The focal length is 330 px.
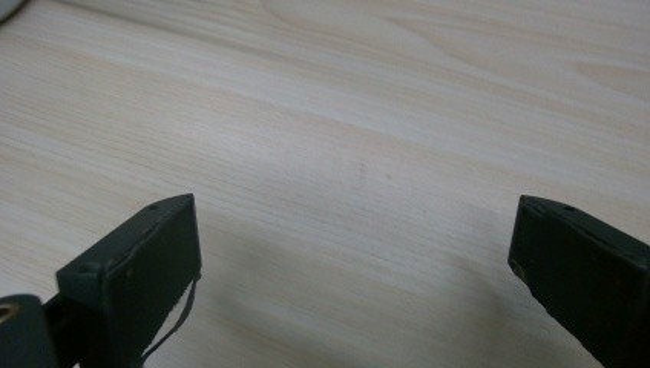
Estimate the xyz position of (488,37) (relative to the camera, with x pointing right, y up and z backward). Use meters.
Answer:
(0.084, 0.075, -0.168)

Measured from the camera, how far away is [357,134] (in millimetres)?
140

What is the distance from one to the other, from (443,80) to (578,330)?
0.377 ft

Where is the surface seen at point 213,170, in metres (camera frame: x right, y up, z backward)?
(-0.043, 0.005, -0.130)

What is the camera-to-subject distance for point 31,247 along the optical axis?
115 millimetres

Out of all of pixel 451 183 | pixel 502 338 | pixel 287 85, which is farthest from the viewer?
pixel 287 85

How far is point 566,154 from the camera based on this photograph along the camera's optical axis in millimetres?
135

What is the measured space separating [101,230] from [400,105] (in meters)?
0.128

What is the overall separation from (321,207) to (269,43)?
3.65 inches

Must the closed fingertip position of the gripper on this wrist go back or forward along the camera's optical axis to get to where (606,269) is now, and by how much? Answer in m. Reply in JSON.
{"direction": "back", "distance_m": 0.048}

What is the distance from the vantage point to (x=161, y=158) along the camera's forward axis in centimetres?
13.3

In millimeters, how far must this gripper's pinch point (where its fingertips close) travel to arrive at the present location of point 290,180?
29

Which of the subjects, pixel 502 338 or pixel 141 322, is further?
pixel 502 338

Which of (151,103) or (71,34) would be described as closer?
(151,103)

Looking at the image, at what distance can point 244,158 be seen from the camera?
13.3 centimetres

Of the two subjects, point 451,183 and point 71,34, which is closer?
point 451,183

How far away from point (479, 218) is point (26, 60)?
0.215m

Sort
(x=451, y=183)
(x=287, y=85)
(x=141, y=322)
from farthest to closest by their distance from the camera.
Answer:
(x=287, y=85), (x=451, y=183), (x=141, y=322)

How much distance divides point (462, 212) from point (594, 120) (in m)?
0.079

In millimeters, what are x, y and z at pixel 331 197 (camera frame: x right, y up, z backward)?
(3, -5, -125)

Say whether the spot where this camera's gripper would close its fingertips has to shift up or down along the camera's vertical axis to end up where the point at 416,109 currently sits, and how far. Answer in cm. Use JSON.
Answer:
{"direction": "up", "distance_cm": 4.1}

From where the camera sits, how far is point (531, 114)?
145mm

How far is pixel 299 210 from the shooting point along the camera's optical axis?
0.123m

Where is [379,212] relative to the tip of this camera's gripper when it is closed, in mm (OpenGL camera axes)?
(12, -2, -11)

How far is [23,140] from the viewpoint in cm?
13.6

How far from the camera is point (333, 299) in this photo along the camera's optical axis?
10.9 centimetres

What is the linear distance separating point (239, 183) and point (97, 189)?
5.4cm
